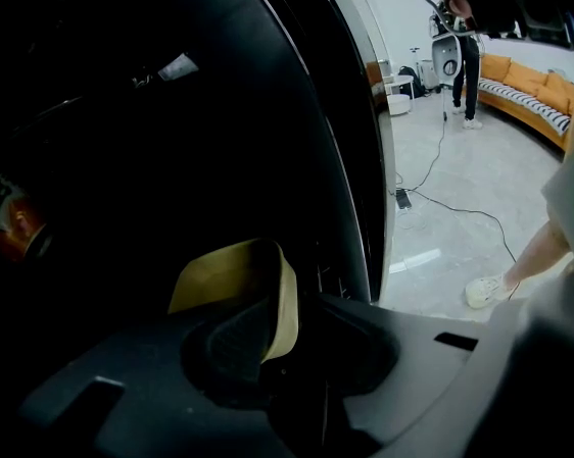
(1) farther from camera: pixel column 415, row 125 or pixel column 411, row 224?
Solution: pixel column 415, row 125
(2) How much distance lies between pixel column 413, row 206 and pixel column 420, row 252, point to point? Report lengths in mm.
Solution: 356
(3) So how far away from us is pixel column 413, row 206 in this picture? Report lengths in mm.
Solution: 915
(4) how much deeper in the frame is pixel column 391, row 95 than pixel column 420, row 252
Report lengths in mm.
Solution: 909
